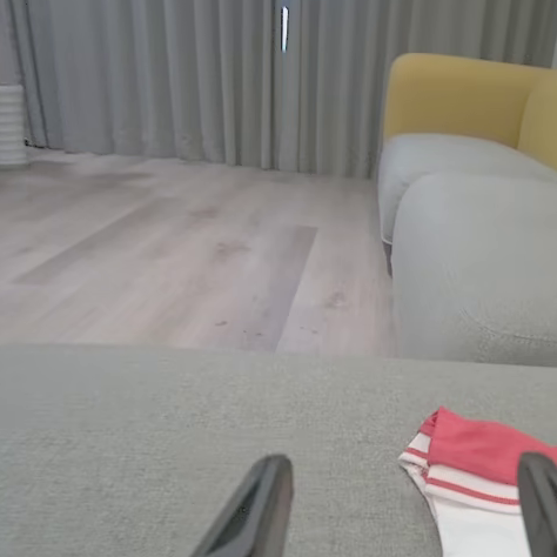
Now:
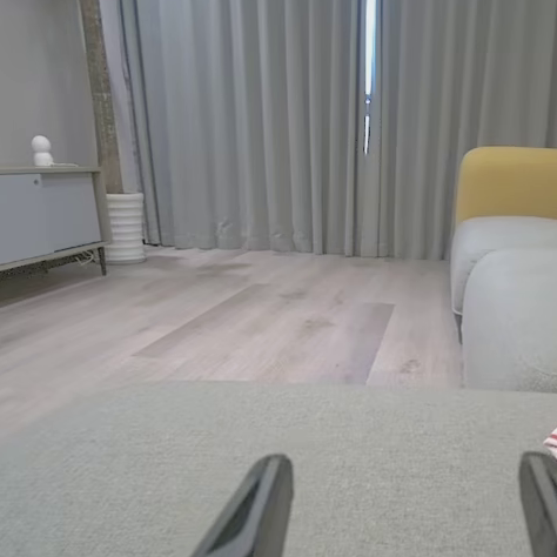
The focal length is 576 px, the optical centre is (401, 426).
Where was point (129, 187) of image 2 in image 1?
[6, 77]
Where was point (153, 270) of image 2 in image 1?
[38, 178]
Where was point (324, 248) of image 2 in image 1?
[238, 159]
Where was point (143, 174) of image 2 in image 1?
[23, 62]
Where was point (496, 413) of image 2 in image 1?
[451, 404]
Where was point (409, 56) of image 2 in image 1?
out of view
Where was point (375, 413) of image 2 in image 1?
[298, 405]
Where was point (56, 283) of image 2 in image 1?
out of view
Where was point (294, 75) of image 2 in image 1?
out of view
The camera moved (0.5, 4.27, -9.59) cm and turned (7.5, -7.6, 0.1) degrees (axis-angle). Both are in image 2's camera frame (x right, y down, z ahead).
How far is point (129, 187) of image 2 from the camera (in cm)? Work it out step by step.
Same point in image 1: (6, 77)
Lens distortion: too large to triangulate
Estimated depth ≈ 359.3 cm
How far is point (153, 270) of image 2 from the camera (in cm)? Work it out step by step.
Same point in image 1: (38, 178)
Lens distortion: too large to triangulate
Estimated depth ≈ 296.4 cm
